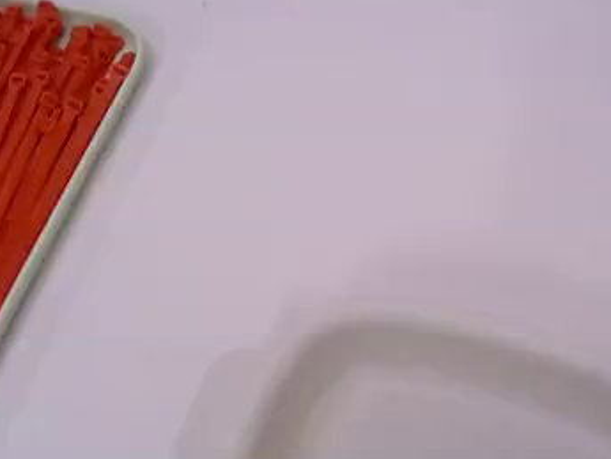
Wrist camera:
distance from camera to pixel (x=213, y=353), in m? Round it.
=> ~0.33 meters.
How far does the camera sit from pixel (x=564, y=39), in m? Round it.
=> ~0.40 meters.
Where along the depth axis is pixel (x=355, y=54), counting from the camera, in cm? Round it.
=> ~41 centimeters.
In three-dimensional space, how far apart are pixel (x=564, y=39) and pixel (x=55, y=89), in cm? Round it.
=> ~29 centimeters.
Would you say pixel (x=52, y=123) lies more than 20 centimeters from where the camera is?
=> Yes.
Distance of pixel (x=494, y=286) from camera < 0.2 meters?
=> No.
